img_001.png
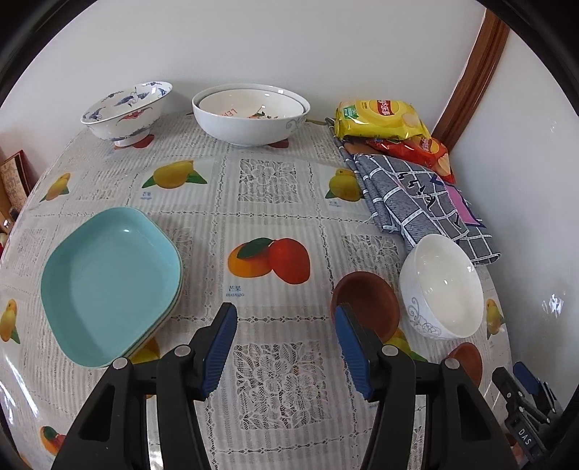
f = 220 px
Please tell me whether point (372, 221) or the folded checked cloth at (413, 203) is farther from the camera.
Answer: point (372, 221)
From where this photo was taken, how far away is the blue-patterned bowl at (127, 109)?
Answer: 295 mm
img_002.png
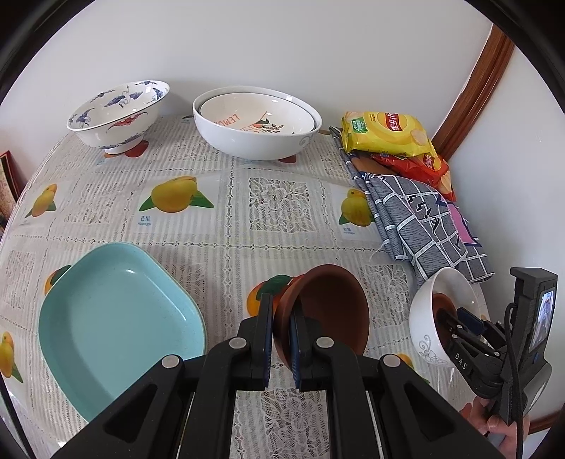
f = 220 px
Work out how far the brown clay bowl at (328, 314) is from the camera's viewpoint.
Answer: 136 mm
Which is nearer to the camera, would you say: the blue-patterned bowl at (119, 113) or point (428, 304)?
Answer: point (428, 304)
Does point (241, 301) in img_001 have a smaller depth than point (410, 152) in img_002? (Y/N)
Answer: Y
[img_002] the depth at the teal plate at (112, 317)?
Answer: 141 mm
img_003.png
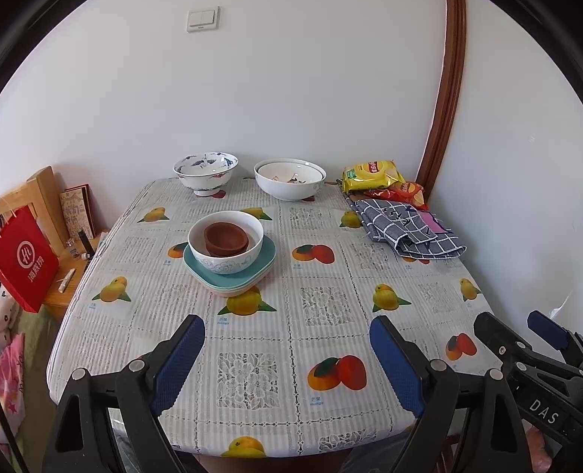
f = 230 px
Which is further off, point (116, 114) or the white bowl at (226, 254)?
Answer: point (116, 114)
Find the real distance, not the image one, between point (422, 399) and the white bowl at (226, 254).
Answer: 317 mm
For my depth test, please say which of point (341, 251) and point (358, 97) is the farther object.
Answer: point (358, 97)
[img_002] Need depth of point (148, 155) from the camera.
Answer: 263 mm
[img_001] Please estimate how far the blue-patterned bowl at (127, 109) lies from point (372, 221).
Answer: 506 mm
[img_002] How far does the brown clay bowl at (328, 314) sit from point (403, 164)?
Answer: 363 mm
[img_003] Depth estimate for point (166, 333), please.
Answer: 274 mm
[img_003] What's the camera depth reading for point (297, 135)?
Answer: 664 mm
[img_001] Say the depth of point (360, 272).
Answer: 201 mm
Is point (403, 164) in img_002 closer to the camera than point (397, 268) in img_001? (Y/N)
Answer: N
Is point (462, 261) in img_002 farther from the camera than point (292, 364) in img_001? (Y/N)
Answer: Y
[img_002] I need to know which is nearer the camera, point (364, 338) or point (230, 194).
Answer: point (364, 338)
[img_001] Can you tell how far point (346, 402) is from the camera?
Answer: 160 mm
